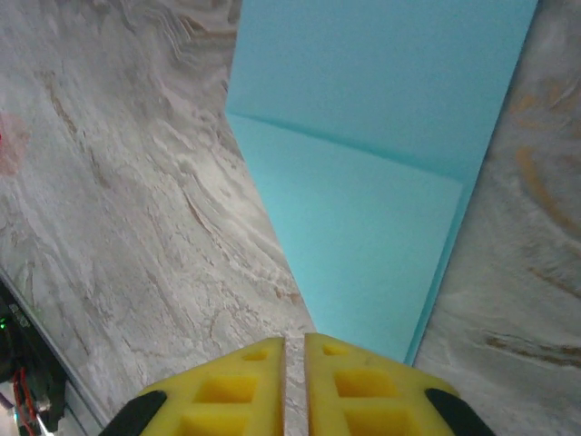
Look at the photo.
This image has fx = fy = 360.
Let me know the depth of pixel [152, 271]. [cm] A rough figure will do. Around 20 cm.
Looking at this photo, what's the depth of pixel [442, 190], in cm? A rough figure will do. Around 10 cm.
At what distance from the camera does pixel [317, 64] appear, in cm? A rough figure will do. Around 12 cm.
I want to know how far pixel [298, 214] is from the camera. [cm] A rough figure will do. Around 13 cm.
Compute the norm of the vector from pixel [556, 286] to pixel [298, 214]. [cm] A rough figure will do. Around 8 cm.
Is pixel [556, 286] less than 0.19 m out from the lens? Yes.
